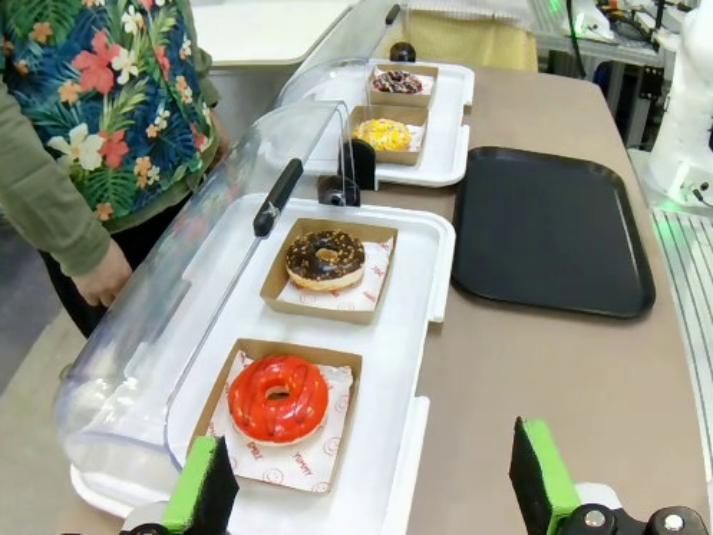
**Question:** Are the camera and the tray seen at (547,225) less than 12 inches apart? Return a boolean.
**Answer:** False

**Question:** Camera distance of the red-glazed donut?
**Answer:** ~18.3 inches.

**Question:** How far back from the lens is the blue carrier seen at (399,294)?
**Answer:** I can't spot any blue carrier.

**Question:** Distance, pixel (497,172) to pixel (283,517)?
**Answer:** ~23.1 inches.

